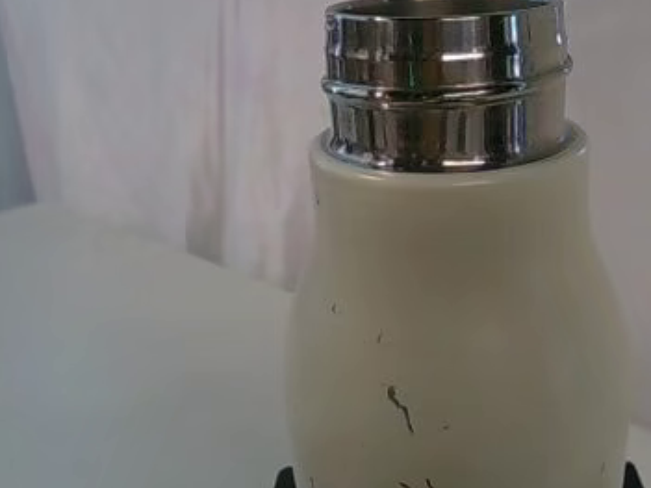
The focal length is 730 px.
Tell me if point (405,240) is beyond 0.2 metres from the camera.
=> no
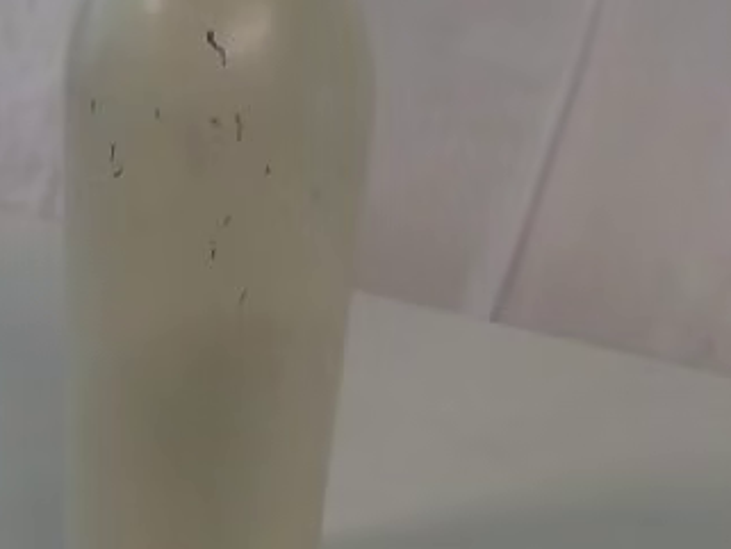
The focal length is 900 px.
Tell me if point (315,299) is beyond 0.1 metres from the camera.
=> yes
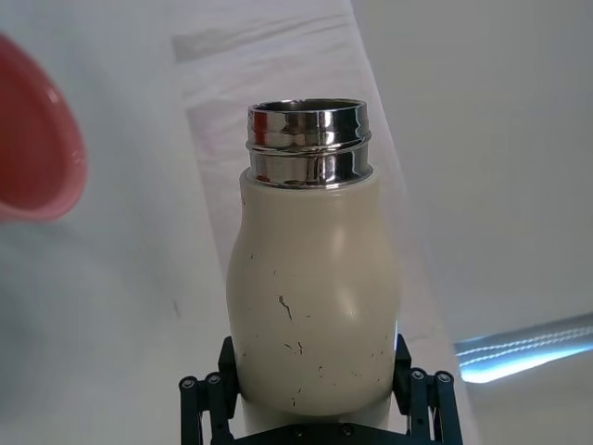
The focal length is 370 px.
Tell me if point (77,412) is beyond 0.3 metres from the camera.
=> no
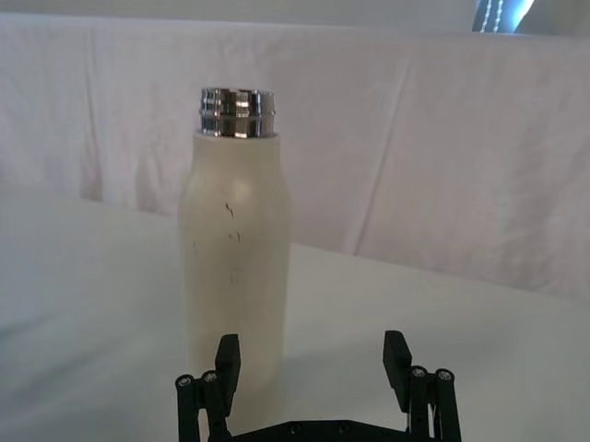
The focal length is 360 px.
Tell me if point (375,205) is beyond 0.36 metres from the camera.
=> yes
